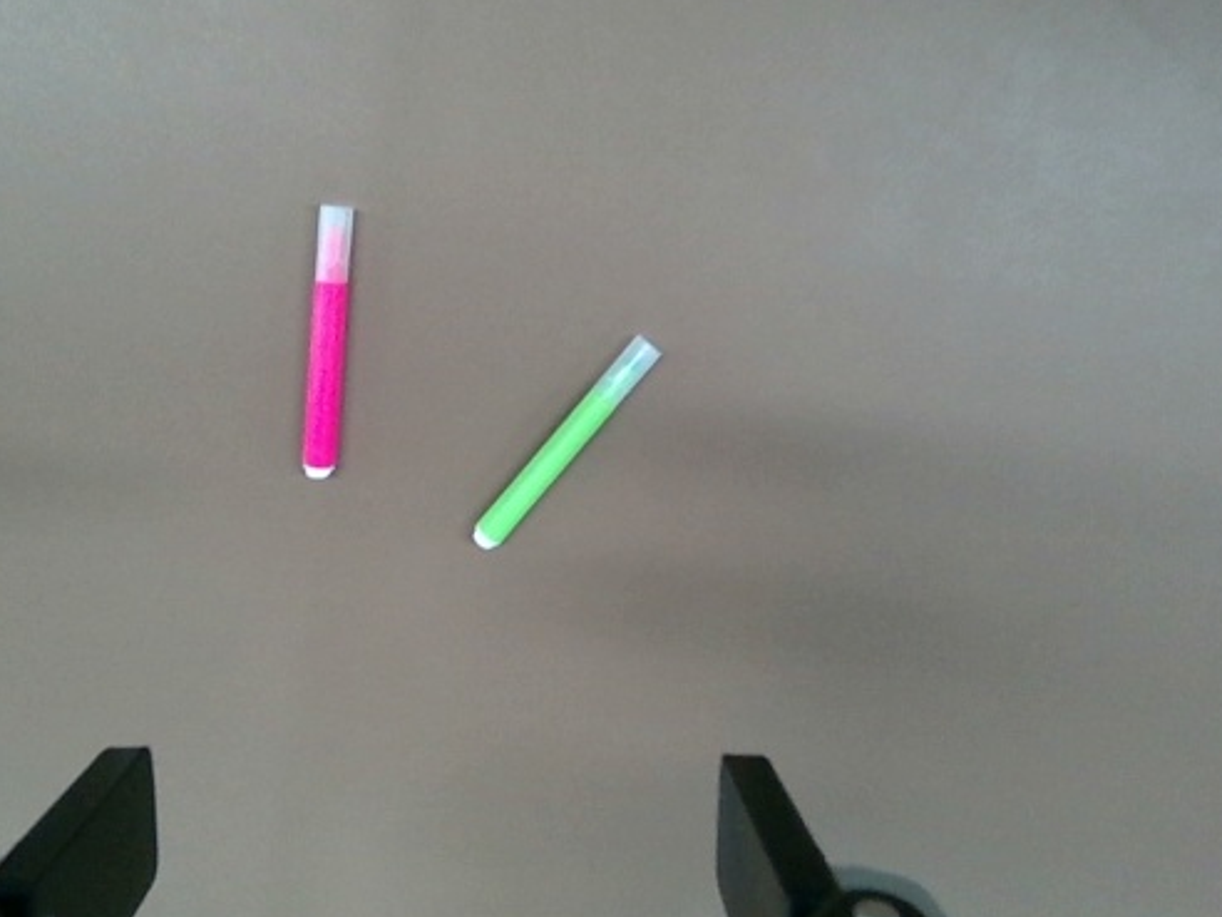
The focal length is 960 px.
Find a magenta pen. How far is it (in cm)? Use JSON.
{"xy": [329, 344], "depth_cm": 46.3}
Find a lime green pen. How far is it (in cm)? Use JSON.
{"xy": [567, 443], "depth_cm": 47.9}
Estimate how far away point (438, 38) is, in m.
0.44
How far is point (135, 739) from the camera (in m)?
0.52
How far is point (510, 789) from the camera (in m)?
0.54
